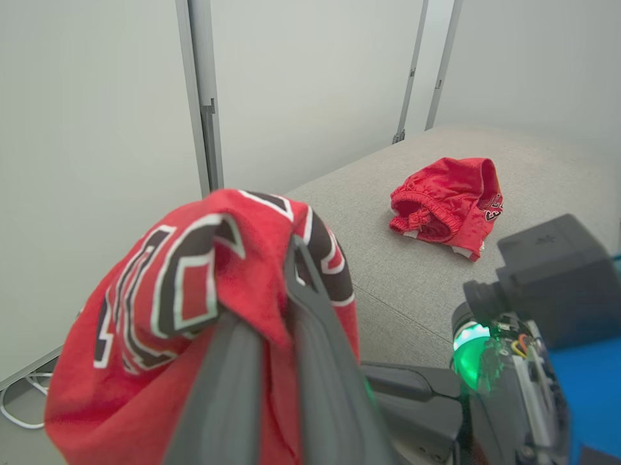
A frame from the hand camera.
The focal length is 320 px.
Input: how much further is the spot at (491, 60) than the spot at (585, 342) from the cam
(a) 167.4 cm (b) 108.1 cm
Output: b
Input: How far back from the lens is the spot at (464, 245)?
(a) 93.5 cm (b) 43.4 cm
Output: b
Input: At what distance from the camera does the spot at (537, 17) appear?
(a) 103.3 cm (b) 193.6 cm (c) 362.8 cm
Output: a
Input: distance the spot at (387, 128) and the spot at (464, 245)
(a) 177.5 cm (b) 445.0 cm (c) 112.1 cm (d) 281.0 cm
Output: c
Input: From where this photo was taken, how far away is the spot at (164, 198)?
(a) 130.3 cm (b) 68.3 cm
Output: b
Input: How far is the spot at (153, 29) from me, looking through this camera?
(a) 53.0 cm (b) 29.6 cm (c) 170.5 cm (d) 95.1 cm
Output: a
